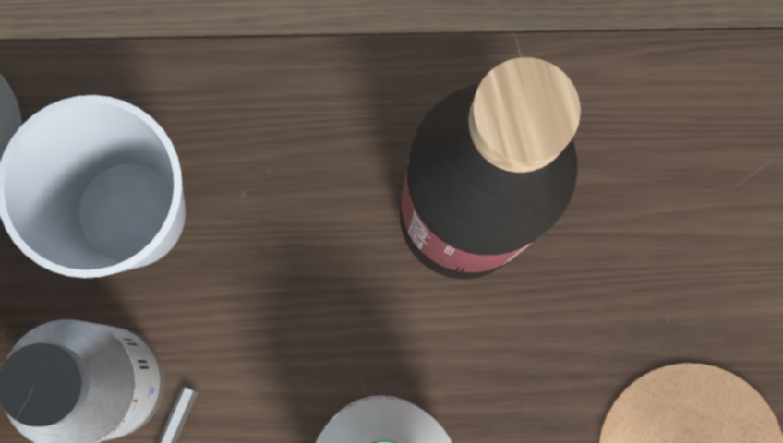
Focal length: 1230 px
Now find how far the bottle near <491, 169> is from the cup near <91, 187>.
26.1 cm
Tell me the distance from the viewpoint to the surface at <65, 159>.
53.2 cm
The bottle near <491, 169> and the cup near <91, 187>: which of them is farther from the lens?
the cup
